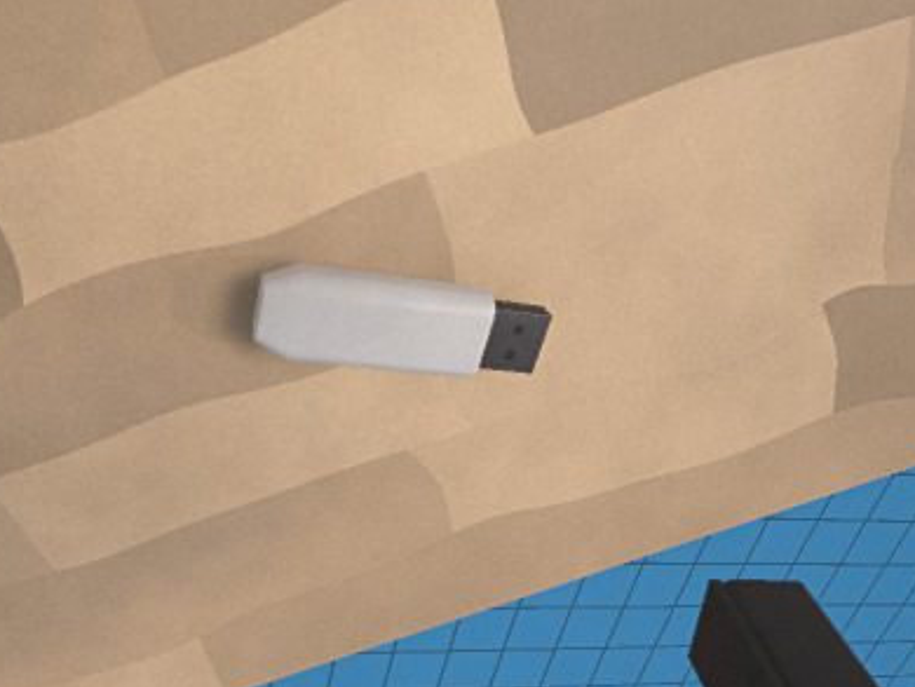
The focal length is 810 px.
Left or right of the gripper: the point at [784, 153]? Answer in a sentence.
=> To line up with the point at [784, 153], the gripper must shift right.
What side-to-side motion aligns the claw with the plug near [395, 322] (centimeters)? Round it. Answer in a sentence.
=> Compared with the fingertips, the plug near [395, 322] sits off to the side by 2 centimeters to the right.
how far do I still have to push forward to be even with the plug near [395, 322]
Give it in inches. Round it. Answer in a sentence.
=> Along the gripper's pointing direction, the plug near [395, 322] lies ahead of the fingertips by 2 inches.
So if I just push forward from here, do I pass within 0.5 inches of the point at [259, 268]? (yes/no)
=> No.
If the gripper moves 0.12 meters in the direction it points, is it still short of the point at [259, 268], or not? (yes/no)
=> No.
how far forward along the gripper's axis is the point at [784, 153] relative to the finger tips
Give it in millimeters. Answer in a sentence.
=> The approach depth from the fingertips to the point at [784, 153] is about 70 millimeters.
